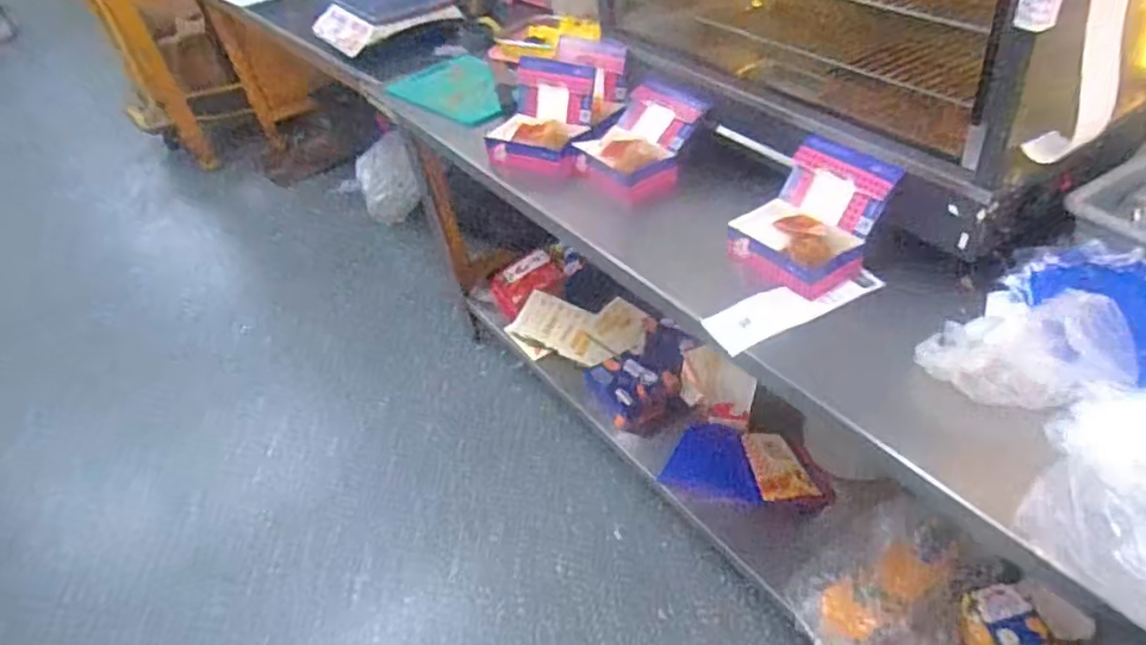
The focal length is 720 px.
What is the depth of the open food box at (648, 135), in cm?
131.0
